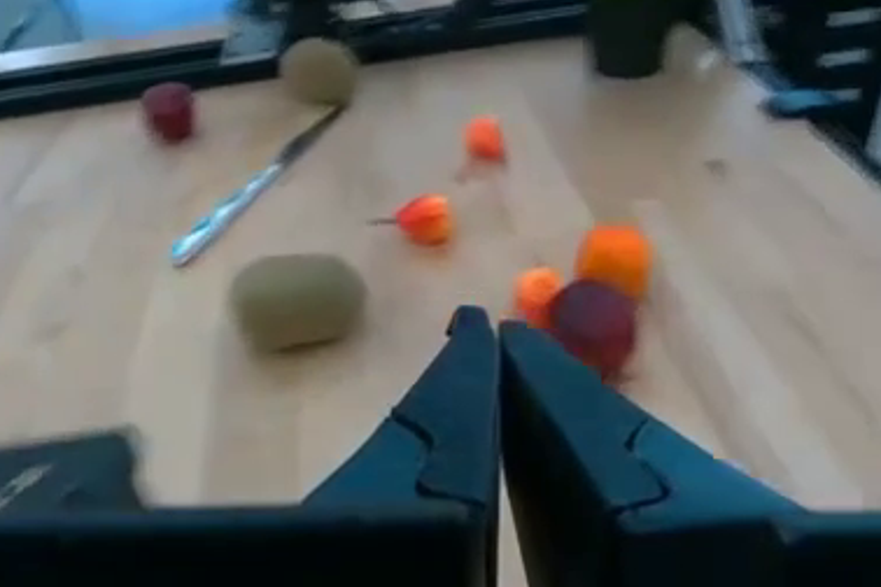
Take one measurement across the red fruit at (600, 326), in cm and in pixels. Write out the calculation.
Real size ~ 4.1 cm
Endpoints: (558, 296), (632, 349)
Apparent size = sqrt((632 - 558)**2 + (349 - 296)**2) = 91 px
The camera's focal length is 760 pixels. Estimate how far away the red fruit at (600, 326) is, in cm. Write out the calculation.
Distance from the camera = focal length * real size / apparent size = 760 * 4.1 / 91 = 34.2 cm
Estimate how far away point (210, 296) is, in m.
0.451
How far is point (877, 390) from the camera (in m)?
0.344
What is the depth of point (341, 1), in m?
0.699
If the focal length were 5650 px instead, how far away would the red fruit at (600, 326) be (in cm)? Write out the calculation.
Distance from the camera = focal length * real size / apparent size = 5650 * 4.1 / 91 = 254.6 cm
